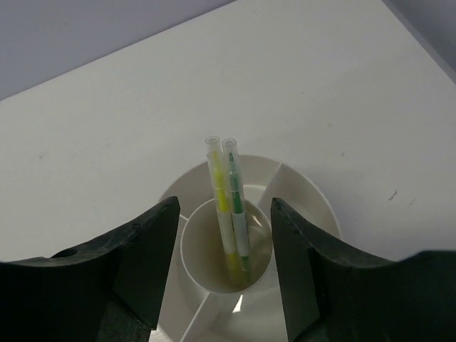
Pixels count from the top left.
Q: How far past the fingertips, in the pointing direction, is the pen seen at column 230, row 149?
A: 2.2 cm
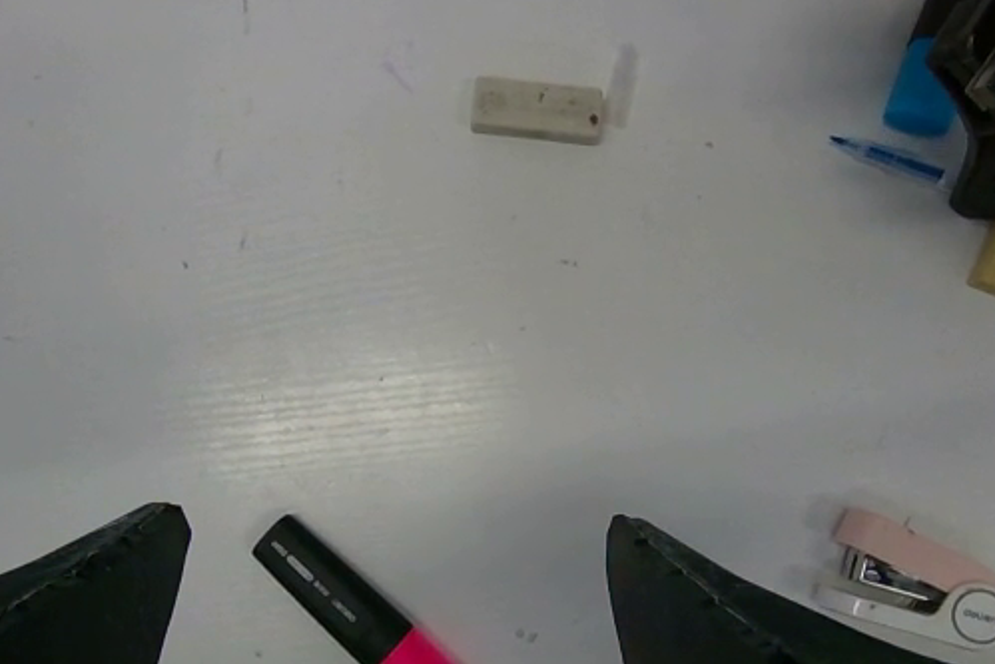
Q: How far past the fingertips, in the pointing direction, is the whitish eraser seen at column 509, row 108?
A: 23.5 cm
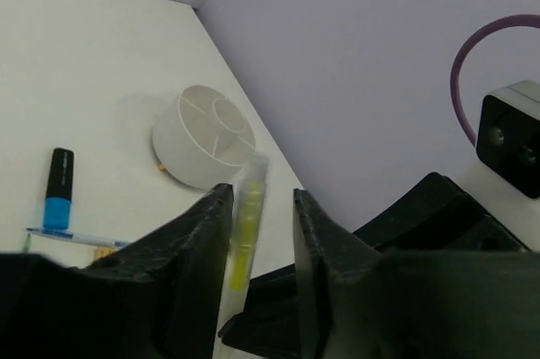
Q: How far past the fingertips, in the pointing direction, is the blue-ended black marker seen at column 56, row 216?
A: 12.3 cm
